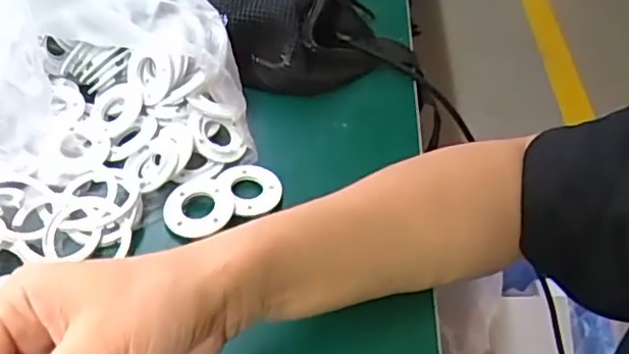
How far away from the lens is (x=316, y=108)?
0.499m

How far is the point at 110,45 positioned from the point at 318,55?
16.5 cm

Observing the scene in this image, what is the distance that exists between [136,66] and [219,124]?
0.076 m

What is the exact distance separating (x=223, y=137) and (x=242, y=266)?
201mm

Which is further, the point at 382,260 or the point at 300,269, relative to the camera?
the point at 382,260

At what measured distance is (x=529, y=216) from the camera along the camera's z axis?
1.151ft

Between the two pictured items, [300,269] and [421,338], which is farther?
[421,338]

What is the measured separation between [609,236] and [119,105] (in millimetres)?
325

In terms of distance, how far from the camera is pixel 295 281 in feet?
0.943

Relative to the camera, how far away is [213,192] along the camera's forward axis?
394mm

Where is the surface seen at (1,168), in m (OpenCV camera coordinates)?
(-0.202, -0.005, 0.380)

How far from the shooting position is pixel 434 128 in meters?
0.598

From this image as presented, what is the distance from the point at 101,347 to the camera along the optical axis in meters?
0.215

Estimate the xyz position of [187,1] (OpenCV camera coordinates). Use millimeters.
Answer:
(-96, -132, 458)

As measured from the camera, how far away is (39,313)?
0.229 metres

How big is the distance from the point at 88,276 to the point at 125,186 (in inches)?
6.44

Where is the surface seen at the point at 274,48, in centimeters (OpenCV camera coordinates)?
(-3.4, -10.8, 52.1)

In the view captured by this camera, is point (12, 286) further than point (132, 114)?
No

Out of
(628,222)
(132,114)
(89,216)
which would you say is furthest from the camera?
(132,114)

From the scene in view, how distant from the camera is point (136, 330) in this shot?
22.3 cm

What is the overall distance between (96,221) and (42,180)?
5.8 cm

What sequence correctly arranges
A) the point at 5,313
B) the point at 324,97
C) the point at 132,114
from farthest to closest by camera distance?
the point at 324,97, the point at 132,114, the point at 5,313

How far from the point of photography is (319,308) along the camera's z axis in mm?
308
